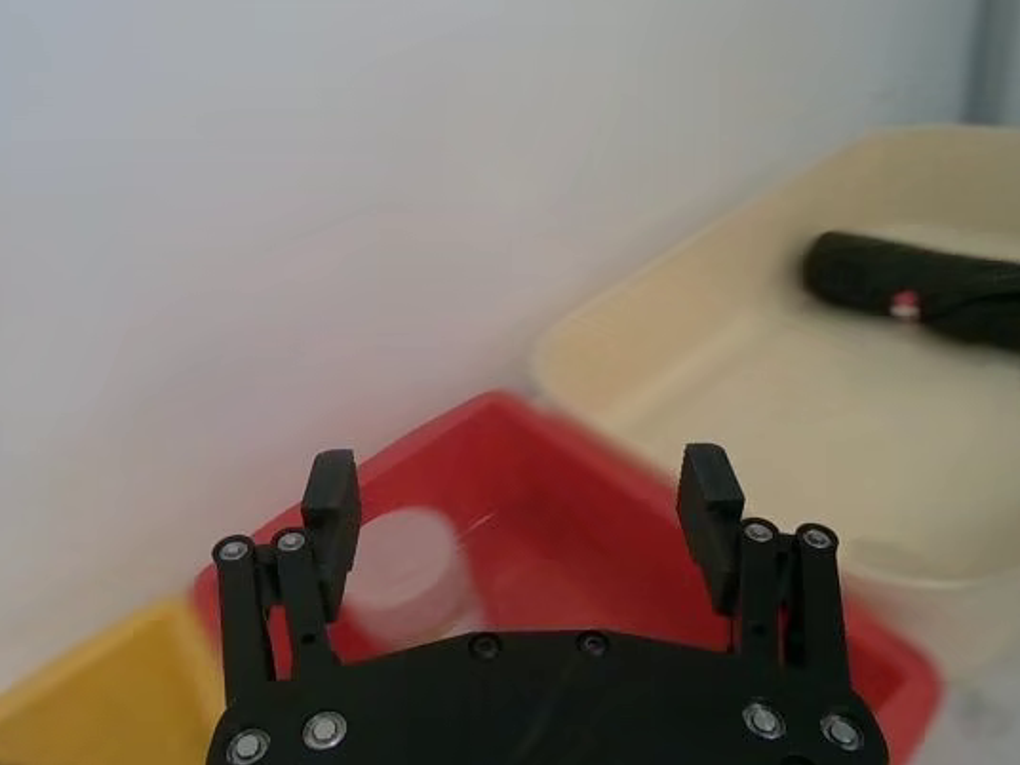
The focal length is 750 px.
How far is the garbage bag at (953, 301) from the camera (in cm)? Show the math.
Actual size: about 5.4 cm
Endpoints: (948, 340), (959, 255)
Size in pixels = sqrt((959 - 948)^2 + (340 - 255)^2) = 86 px
Distance = focal length * actual size / size in pixels = 750 * 5.4 / 86 = 47.1 cm
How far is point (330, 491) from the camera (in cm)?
16.3
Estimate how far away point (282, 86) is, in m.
0.34
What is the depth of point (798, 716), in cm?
10.5
